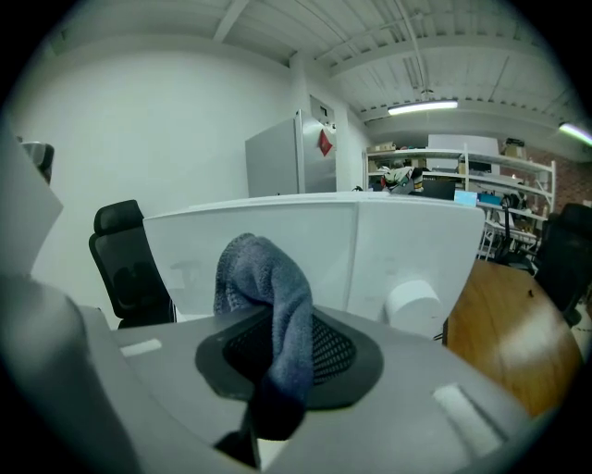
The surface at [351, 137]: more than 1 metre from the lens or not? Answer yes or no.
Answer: yes
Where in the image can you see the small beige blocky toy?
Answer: not in the image
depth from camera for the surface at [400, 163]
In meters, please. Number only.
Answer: 2.62
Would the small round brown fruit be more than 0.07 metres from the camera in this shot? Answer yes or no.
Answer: not in this picture
